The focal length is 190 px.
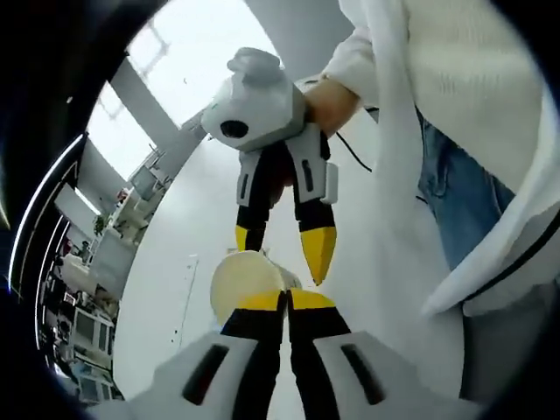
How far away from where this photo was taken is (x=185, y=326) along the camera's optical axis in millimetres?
336

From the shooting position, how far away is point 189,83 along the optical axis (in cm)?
179.4

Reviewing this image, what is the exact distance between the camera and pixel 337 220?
1.158 ft

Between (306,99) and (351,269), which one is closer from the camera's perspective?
(306,99)

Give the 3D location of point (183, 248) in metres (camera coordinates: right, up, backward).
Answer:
(-0.339, -0.136, -0.529)

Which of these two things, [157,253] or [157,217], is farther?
[157,217]

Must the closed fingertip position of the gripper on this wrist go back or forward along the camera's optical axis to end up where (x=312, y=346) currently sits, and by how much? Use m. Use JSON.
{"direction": "back", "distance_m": 0.071}

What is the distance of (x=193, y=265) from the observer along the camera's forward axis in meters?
0.46

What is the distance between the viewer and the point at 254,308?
0.09 metres

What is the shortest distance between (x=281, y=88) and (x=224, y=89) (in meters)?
0.04

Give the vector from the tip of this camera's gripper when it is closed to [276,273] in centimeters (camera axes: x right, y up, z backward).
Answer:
(-0.5, 0.2, -0.6)

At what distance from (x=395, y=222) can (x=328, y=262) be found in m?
0.22

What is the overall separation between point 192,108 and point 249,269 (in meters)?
2.74

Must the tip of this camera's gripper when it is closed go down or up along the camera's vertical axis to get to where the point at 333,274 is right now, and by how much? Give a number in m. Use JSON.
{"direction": "down", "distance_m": 0.062}

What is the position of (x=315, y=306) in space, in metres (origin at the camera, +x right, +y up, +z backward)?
(0.015, -0.050, -0.083)

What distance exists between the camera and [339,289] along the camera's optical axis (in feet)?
0.88

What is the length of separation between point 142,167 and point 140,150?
2.469 ft

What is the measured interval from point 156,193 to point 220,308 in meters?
3.02

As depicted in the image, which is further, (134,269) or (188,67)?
(188,67)

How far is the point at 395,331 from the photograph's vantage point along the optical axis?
0.19 meters

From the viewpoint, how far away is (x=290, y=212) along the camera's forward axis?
0.42 m

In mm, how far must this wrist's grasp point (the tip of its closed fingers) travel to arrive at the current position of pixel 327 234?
47

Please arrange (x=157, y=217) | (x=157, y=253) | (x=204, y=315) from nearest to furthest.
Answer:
(x=204, y=315), (x=157, y=253), (x=157, y=217)

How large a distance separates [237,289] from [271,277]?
0.04 metres

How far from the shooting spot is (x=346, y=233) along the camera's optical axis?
0.33 m

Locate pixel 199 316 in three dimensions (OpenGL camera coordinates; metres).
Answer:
(-0.205, -0.255, -0.343)

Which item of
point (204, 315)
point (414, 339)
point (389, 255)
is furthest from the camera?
point (204, 315)
